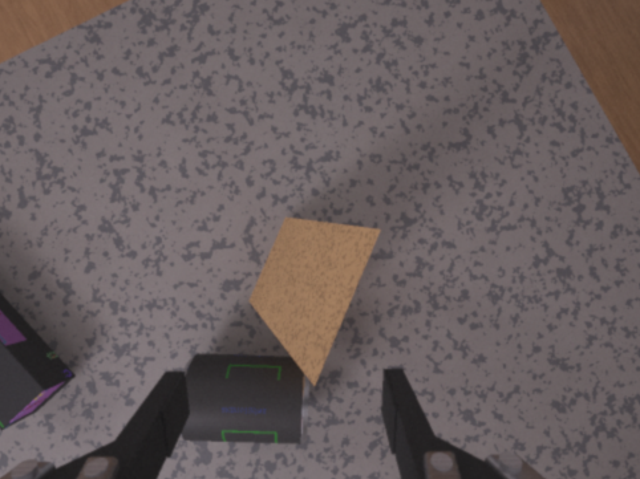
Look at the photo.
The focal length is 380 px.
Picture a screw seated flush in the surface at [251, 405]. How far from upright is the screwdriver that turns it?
10°.

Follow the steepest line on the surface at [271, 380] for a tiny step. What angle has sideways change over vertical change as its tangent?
48°.

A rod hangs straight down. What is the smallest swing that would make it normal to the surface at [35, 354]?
90°.

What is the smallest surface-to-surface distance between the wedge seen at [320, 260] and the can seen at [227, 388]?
22mm.

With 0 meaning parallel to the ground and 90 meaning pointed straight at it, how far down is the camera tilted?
86°.

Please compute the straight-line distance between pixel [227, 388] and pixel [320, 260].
142mm.

